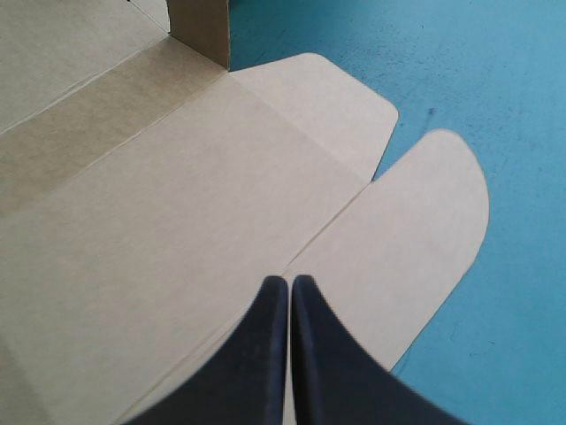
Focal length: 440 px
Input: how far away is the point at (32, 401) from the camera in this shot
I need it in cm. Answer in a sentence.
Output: It's 27 centimeters away.
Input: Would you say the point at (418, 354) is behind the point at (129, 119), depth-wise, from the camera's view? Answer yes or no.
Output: no
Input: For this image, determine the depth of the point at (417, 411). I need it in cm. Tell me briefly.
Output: Depth: 6 centimeters.
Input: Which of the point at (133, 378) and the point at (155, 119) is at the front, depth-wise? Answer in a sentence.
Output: It's the point at (133, 378).
